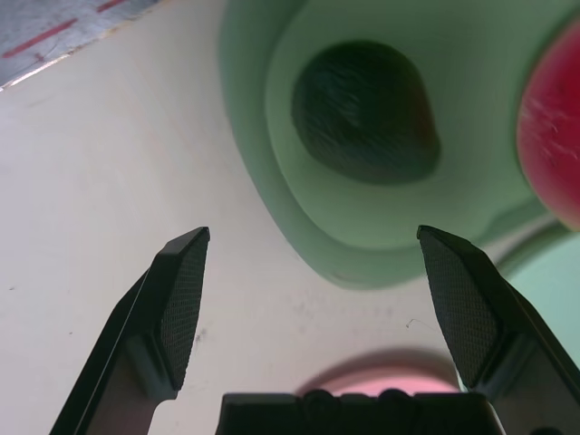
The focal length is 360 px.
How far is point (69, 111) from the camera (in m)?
0.18
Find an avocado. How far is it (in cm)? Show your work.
Pixel: (362, 112)
Edge pixels: (341, 43), (381, 184)
Size in pixels = sqrt((381 - 341)**2 + (184 - 43)**2) = 147 px
Actual size ~ 8.2 cm
Distance from the camera = focal length * actual size / size in pixels = 360 * 8.2 / 147 = 20.1 cm
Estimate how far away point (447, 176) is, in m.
0.22
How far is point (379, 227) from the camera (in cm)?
22.7
